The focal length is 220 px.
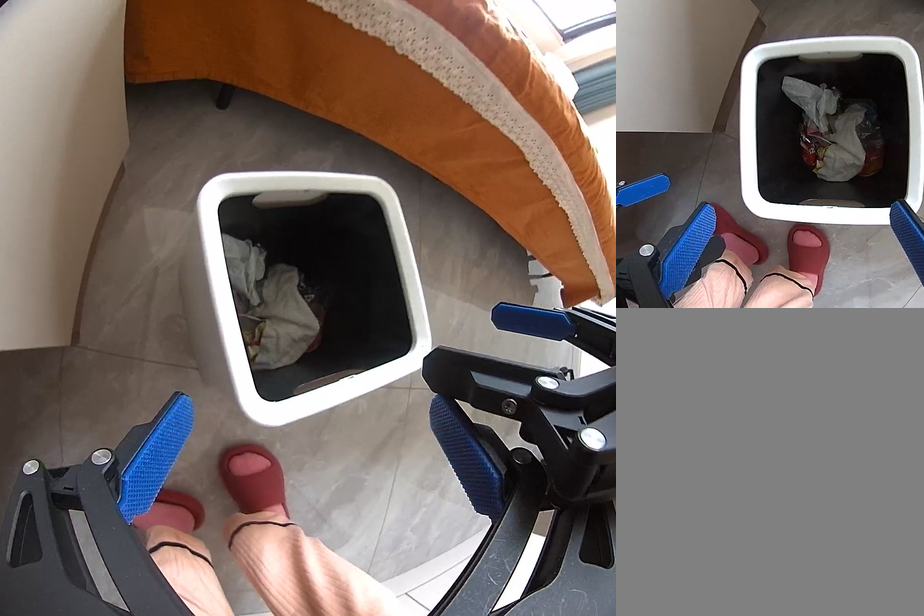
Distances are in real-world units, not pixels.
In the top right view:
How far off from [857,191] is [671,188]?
63.9 centimetres

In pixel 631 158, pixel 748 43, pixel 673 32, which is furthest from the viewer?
pixel 631 158

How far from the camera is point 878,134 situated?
0.364m

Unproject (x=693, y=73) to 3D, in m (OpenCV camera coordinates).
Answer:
(-0.155, -0.154, 0.390)

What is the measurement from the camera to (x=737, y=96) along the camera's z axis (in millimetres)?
595

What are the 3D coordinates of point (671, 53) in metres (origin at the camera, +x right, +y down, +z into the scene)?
(-0.176, -0.166, 0.317)

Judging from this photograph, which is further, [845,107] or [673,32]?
[845,107]

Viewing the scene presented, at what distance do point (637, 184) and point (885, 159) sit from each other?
1.263 feet

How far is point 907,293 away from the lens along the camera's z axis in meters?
0.449

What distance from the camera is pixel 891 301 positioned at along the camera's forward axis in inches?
18.42

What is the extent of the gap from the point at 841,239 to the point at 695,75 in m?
0.520

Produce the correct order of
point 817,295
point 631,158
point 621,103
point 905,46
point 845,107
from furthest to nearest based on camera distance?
point 631,158 > point 817,295 > point 845,107 > point 621,103 > point 905,46

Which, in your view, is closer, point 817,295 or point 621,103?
point 621,103

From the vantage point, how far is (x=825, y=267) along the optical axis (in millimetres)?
518

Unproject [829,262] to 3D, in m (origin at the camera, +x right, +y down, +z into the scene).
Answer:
(0.155, 0.306, 0.534)

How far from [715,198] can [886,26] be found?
697mm

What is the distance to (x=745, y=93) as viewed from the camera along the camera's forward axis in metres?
0.256

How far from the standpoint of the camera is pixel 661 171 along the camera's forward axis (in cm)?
73.6

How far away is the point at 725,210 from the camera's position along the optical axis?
2.097ft

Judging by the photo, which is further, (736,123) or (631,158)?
(631,158)

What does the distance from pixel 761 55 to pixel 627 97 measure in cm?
21.6

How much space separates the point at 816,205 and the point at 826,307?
0.536 m

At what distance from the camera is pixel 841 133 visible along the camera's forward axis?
375 mm
